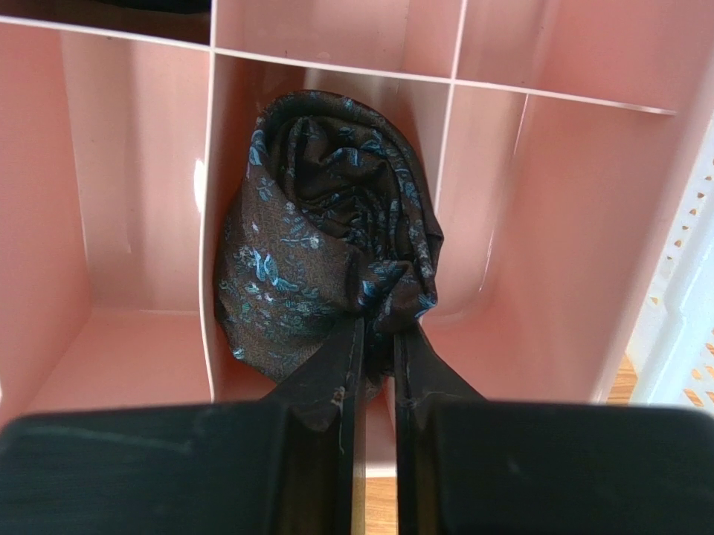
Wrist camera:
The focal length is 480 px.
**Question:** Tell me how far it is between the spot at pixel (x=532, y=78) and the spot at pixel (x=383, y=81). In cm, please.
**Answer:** about 6.1 cm

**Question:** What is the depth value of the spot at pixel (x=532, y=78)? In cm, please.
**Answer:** about 19.0 cm

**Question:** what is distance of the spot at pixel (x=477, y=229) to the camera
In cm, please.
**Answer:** about 21.3 cm

